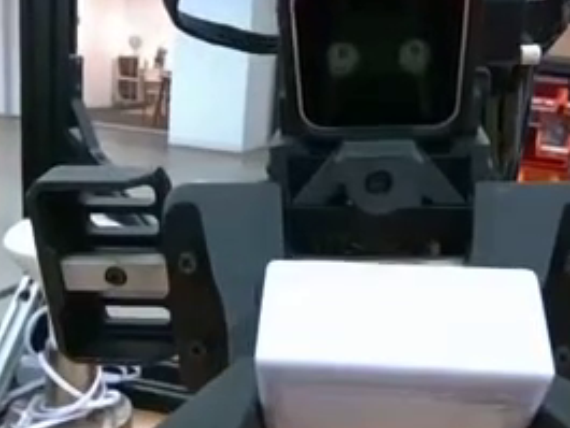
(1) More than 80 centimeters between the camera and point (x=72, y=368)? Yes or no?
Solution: No.
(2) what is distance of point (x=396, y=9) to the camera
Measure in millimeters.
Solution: 173 millimeters.
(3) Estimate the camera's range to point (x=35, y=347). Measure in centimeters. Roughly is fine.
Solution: 56 centimeters.
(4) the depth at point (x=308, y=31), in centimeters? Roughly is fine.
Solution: 18 centimeters.
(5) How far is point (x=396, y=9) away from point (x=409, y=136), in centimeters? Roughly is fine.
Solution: 3 centimeters.
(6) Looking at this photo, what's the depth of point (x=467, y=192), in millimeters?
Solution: 186 millimeters.
